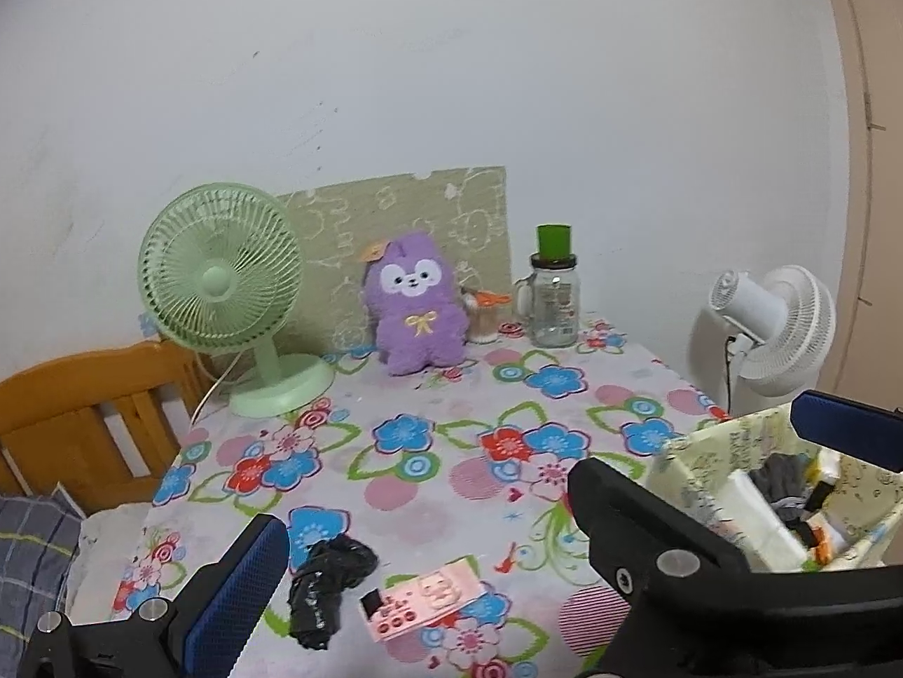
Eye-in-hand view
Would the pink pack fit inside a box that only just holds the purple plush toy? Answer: yes
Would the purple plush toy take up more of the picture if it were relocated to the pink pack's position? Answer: yes
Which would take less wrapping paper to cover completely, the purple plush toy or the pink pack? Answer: the pink pack
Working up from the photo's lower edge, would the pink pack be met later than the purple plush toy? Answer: no
